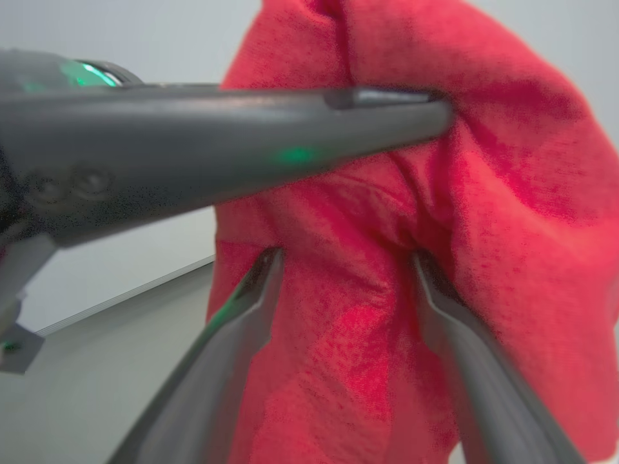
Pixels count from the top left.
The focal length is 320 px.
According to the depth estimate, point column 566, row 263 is 2.8 inches from the camera.
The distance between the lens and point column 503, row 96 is 3.2 inches.
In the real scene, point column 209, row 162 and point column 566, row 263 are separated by 3.4 inches, point to point.
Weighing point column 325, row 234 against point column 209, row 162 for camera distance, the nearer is point column 209, row 162.
